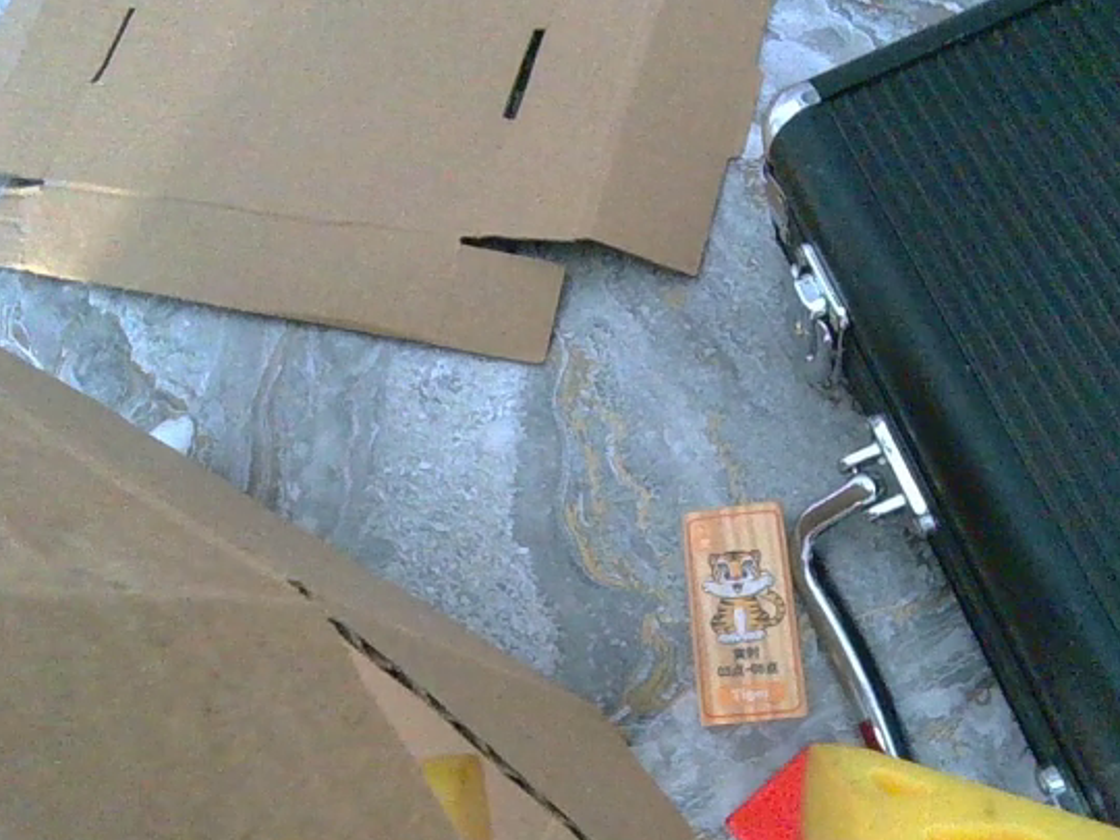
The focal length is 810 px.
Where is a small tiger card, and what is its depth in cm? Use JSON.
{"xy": [741, 610], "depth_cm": 22.4}
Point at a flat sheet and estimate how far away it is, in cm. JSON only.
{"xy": [368, 127], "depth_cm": 30.5}
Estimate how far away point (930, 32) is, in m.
0.207
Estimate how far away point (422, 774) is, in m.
0.082
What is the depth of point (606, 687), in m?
0.240
